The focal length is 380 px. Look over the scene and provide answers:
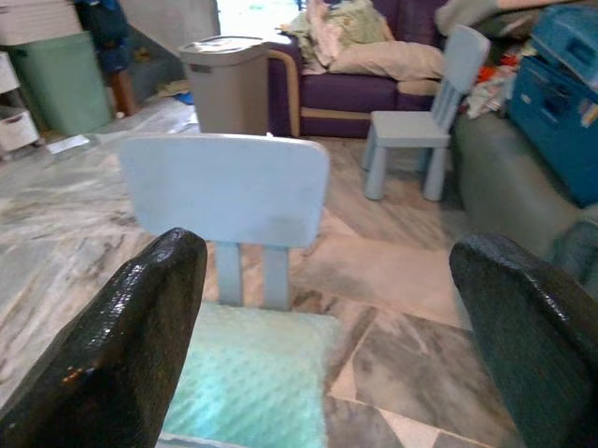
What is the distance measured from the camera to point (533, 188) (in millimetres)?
819

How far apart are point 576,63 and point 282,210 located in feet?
2.273

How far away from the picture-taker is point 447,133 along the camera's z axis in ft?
4.335

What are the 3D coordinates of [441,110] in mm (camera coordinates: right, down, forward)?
(512, -405, 1373)

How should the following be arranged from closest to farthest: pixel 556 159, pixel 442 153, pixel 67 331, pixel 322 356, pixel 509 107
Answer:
pixel 67 331, pixel 322 356, pixel 556 159, pixel 509 107, pixel 442 153

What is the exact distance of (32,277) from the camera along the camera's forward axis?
1.154 meters

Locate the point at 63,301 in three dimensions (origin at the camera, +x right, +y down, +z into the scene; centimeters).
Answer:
(-68.5, 23.2, 107.5)

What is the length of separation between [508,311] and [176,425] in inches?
20.88

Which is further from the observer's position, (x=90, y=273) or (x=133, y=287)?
(x=90, y=273)

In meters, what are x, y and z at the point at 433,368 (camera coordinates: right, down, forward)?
(0.319, 0.356, 0.912)

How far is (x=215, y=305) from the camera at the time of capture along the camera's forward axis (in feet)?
2.089

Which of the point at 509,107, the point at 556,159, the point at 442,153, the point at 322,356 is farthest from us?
the point at 442,153

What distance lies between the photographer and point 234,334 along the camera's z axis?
0.570 metres

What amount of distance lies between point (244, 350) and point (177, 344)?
19.52 inches

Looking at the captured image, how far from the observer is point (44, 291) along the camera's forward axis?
3.636ft

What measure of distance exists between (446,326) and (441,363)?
112 millimetres

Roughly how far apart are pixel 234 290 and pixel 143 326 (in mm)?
624

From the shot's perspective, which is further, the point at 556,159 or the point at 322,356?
the point at 556,159

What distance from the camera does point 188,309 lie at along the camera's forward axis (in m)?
0.087

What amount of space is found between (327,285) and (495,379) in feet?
3.428

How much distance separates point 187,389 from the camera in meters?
0.510

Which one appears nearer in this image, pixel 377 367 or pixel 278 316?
pixel 278 316

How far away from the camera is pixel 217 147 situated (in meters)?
0.570
